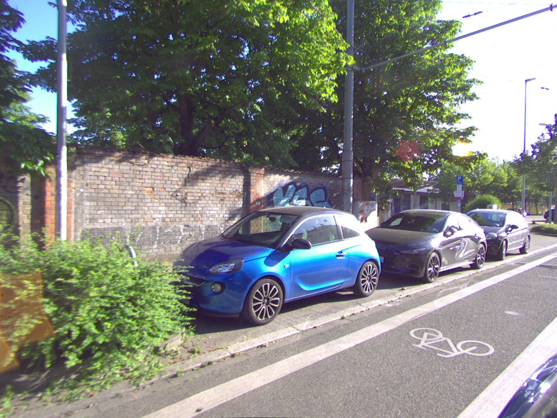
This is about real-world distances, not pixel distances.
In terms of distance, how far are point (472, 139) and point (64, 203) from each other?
14131 millimetres

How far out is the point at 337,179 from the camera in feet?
37.5

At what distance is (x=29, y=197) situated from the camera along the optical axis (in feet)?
18.6

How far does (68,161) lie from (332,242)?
4805 millimetres

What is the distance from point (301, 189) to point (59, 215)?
640 centimetres

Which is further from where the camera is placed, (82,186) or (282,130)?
(282,130)

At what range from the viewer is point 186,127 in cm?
918

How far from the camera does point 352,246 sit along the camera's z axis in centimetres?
571

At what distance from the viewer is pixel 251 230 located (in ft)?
17.5

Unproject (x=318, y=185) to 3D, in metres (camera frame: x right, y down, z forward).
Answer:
(1.22, -0.69, 10.78)

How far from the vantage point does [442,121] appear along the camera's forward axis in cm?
1497

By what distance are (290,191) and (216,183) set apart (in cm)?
251

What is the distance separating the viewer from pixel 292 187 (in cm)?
1001

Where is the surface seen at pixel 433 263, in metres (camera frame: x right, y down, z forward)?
(3.16, 1.08, 7.26)

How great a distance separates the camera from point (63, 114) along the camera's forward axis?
223 inches

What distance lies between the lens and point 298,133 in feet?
50.2

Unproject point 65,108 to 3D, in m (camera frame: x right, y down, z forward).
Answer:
(-3.62, -1.64, 5.70)

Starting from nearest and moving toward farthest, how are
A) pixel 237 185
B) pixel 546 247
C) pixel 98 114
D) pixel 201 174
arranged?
pixel 98 114 → pixel 201 174 → pixel 237 185 → pixel 546 247

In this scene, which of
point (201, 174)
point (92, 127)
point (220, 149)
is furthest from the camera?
point (92, 127)

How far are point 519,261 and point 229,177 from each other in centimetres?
859

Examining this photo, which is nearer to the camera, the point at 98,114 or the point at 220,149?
the point at 98,114

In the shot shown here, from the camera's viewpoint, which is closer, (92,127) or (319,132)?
(319,132)

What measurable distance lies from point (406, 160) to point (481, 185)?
48902 millimetres
